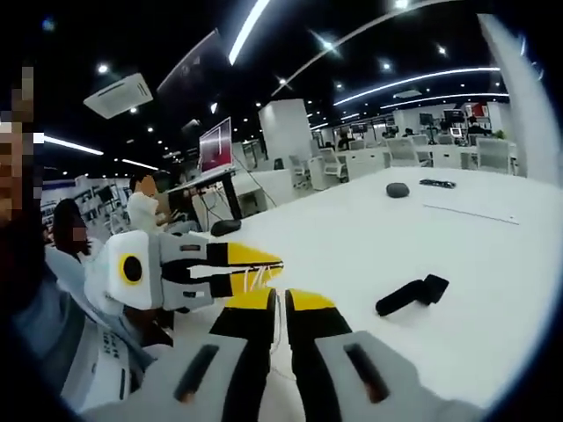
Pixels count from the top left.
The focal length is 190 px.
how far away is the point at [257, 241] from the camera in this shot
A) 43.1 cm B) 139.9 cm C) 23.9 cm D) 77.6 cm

A) 43.1 cm

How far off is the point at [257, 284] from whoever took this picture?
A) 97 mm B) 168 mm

B) 168 mm

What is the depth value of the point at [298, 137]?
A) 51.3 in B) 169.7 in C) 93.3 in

B) 169.7 in

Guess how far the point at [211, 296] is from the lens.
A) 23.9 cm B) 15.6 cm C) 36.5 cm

B) 15.6 cm

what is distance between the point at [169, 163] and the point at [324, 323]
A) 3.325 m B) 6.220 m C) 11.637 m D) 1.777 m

B) 6.220 m

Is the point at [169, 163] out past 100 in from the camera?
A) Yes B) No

A) Yes

